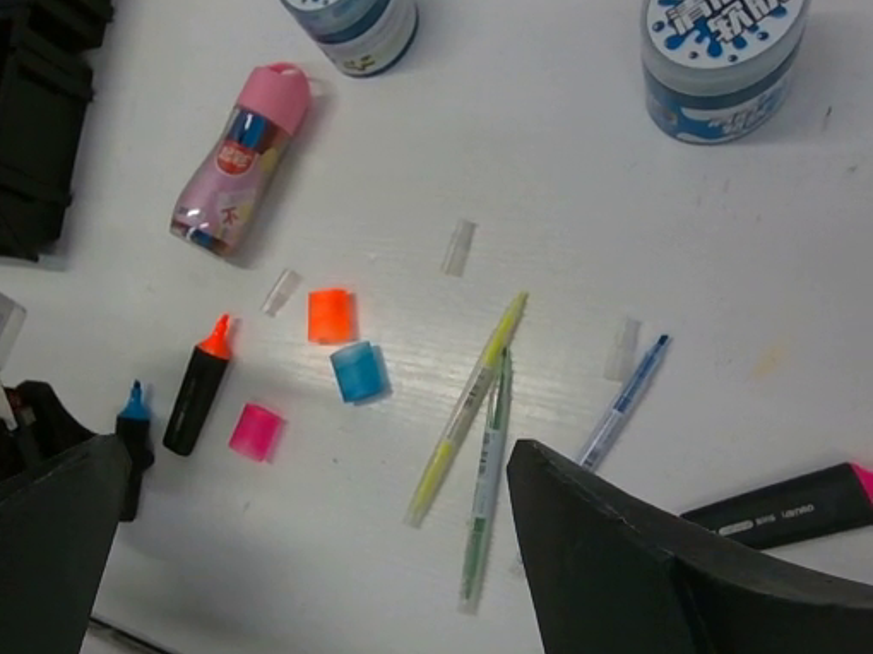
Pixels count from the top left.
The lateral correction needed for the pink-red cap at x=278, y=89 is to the left.
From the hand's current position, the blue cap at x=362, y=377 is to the right.
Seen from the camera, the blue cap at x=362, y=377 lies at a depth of 15.7 inches.
